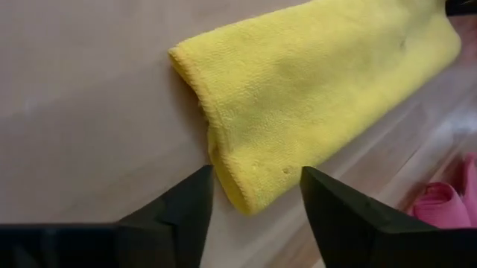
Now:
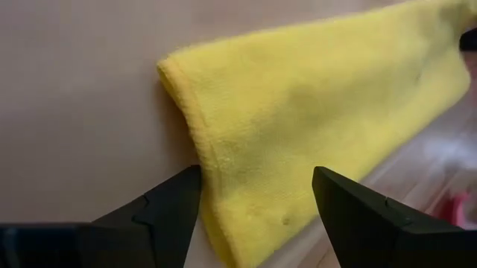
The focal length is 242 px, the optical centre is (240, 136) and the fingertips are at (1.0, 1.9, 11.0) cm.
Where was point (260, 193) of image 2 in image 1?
[261, 148]
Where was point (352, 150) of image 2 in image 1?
[344, 112]
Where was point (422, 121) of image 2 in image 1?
[411, 84]
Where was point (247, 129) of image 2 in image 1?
[244, 95]
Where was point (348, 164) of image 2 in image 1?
[342, 125]
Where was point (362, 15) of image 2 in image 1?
out of view
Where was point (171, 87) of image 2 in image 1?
[179, 67]
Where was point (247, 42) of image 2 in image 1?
[239, 26]
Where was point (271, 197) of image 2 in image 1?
[271, 151]
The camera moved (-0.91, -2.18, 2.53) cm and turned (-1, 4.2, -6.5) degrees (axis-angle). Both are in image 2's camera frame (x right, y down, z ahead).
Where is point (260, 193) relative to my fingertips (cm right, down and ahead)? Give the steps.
Match in image 1: (261, 148)
Lens distortion: small
Without the rotation = (261, 148) rotated by (1, -4.2, 6.5) degrees = (242, 145)
Shift in y = 145 − 193 = -48 px
Pixels from centre = 145 − 136 = 9 px
Depth = (focal length × move down − pixels from centre × move ahead) / shift = (242 × (-2.18) − 9 × 2.53) / (-48) = (-527.56 − 22.77) / (-48) = -550.33 / (-48) = 11.5 cm
Right of the camera = (x − centre x) × depth / focal length = (260 − 240) × 11.5 / 242 = 1.0 cm
Down from the camera = (y − centre y) × depth / focal length = (193 − 136) × 11.5 / 242 = 2.7 cm
Offset = (right, down, depth) − fingertips = (1.0, 2.7, 11.5) − (1.0, 1.9, 11.0) = (0.0, 0.8, 0.5) cm
Would closing now pinch that exact spot? yes
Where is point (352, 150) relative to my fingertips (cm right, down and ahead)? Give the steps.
Match in image 1: (344, 112)
Lens distortion: small
Without the rotation = (344, 112) rotated by (1, -4.2, 6.5) degrees = (326, 119)
Shift in y = 119 − 150 = -31 px
Pixels from centre = 119 − 136 = -17 px
Depth = (focal length × move down − pixels from centre × move ahead) / shift = (242 × (-2.18) − (-17) × 2.53) / (-31) = (-527.56 − (-43.01)) / (-31) = -484.55 / (-31) = 15.6 cm
Right of the camera = (x − centre x) × depth / focal length = (352 − 240) × 15.6 / 242 = 7.2 cm
Down from the camera = (y − centre y) × depth / focal length = (150 − 136) × 15.6 / 242 = 0.9 cm
Offset = (right, down, depth) − fingertips = (7.2, 0.9, 15.6) − (1.0, 1.9, 11.0) = (6.2, -1.0, 4.6) cm
Would closing now pinch that exact spot? no
